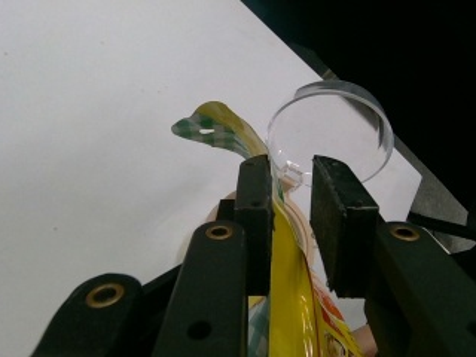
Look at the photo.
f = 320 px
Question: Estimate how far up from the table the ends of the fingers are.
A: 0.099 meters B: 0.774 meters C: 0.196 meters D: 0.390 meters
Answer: C

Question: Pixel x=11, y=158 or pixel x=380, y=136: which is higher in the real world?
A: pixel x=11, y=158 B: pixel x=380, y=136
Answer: B

